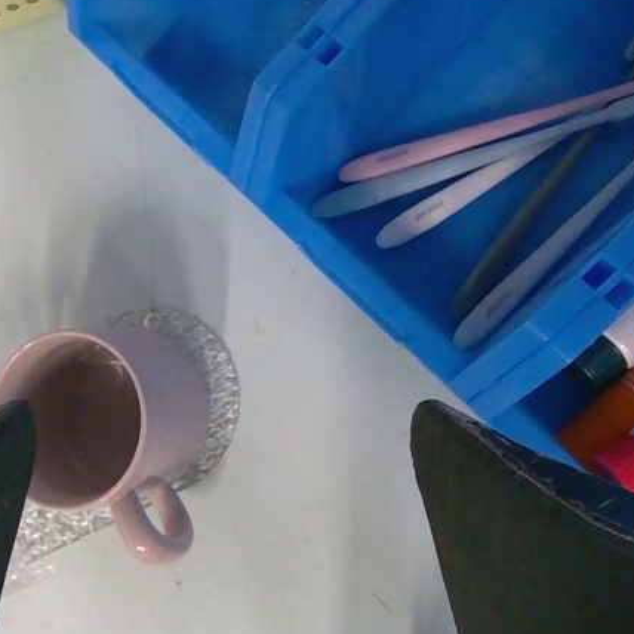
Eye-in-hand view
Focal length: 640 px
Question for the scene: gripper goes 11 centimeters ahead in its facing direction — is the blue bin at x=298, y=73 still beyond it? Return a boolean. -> true
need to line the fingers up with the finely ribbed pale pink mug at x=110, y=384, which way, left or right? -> left
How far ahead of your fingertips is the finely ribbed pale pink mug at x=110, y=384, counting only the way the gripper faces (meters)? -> 0.147
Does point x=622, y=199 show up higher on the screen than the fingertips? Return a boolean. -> true
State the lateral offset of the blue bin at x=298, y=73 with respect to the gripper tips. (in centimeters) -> right: 3.3
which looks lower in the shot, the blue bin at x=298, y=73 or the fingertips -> the fingertips
